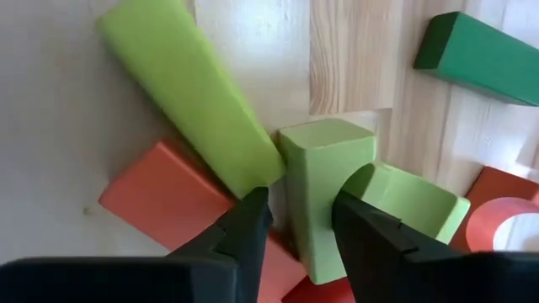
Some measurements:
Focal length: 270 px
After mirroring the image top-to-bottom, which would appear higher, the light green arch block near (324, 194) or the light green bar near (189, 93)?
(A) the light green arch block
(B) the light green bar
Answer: A
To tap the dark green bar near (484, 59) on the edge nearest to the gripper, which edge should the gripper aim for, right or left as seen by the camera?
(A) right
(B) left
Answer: B
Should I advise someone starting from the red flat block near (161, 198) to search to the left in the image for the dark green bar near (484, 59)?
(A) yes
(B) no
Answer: B
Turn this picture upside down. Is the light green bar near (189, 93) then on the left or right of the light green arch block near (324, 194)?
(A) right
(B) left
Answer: A
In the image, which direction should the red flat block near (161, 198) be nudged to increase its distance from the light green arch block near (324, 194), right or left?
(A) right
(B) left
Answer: B
